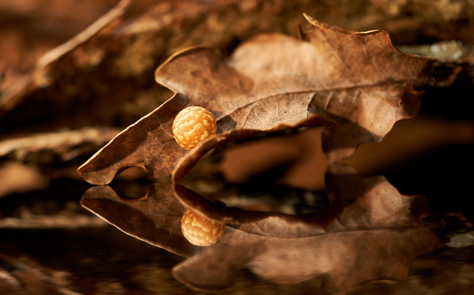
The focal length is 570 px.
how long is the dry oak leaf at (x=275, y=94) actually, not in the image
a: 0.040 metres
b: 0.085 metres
b
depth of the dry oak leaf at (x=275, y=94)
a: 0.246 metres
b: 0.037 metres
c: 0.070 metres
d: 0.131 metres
d
